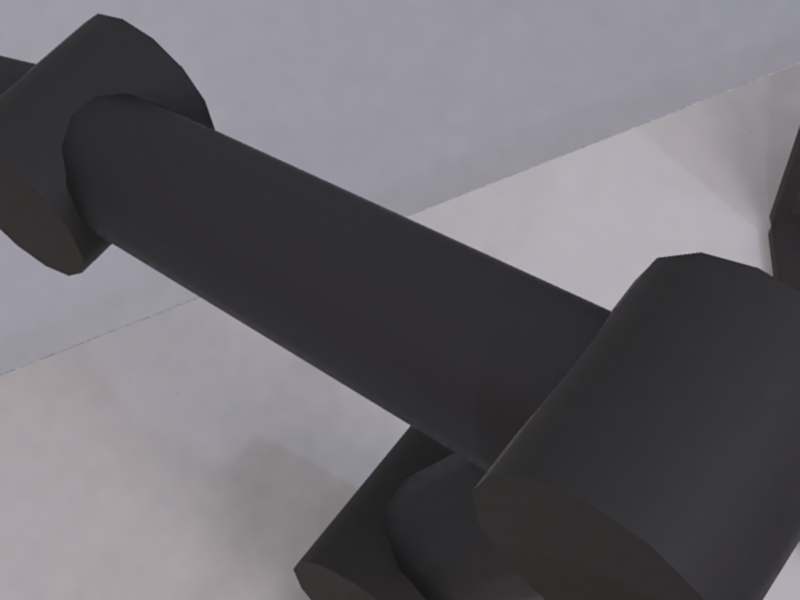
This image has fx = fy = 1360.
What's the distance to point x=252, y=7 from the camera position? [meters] 1.875
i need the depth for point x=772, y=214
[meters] 0.829
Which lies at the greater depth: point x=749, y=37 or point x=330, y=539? point x=749, y=37
